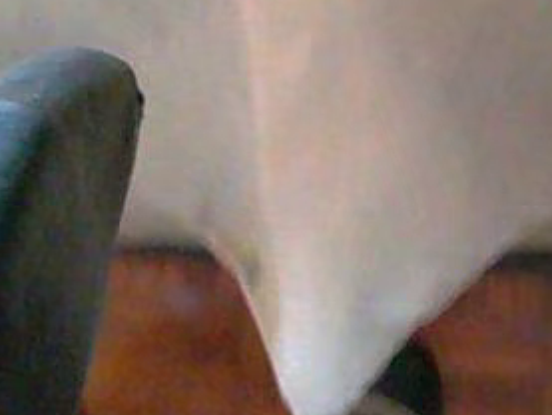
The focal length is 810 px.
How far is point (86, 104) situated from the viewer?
0.08m

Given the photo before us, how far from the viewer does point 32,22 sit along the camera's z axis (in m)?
0.18

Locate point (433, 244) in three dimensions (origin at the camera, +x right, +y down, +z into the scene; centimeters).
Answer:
(4.2, 1.0, 21.4)

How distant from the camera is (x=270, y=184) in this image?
0.708 feet

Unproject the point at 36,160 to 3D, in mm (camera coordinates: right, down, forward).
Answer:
(-20, -4, 70)

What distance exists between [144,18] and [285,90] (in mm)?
33

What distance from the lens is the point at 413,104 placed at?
172 millimetres

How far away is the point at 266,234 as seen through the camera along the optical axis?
23.9cm

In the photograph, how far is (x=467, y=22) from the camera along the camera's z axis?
15.1cm

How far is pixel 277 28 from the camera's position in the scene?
16.0 centimetres

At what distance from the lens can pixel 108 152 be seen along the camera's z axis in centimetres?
9.0

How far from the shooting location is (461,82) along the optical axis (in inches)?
6.51

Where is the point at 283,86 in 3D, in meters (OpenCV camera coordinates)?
(0.002, -0.027, 0.177)
